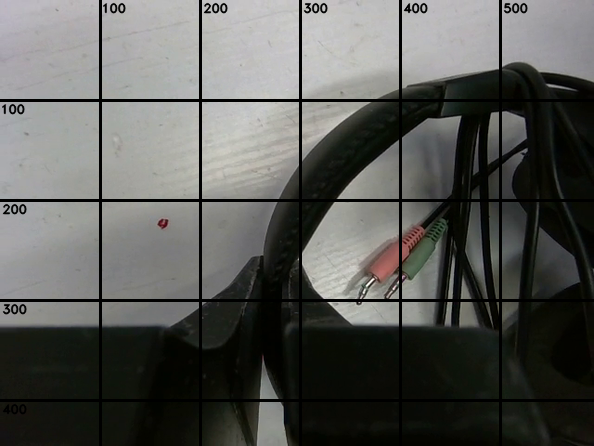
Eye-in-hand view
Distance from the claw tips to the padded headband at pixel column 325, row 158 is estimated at 6cm.
